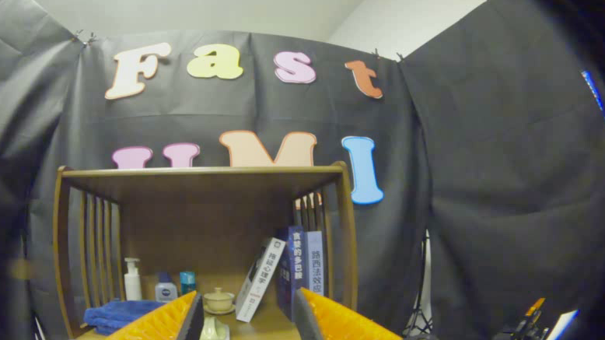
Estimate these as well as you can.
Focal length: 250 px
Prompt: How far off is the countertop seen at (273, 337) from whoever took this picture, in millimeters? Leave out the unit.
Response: 410

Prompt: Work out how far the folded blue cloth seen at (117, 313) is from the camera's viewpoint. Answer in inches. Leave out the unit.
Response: 12.8

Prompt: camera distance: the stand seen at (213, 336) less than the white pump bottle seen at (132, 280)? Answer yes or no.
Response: yes

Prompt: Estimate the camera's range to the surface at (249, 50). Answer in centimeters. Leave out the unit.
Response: 110.7

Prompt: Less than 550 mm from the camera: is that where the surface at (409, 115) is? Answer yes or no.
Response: no

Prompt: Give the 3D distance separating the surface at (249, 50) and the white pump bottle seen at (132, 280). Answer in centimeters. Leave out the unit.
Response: 119.9

